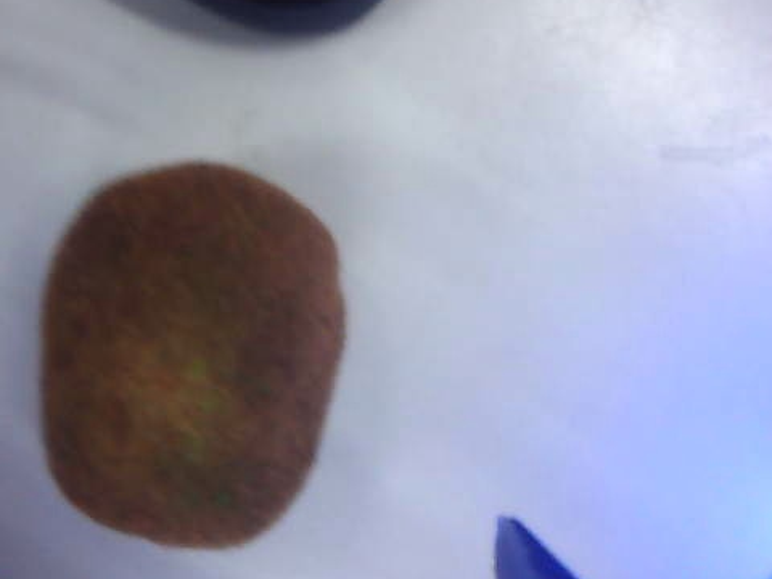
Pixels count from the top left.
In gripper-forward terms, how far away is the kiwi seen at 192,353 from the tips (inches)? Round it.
about 1 in
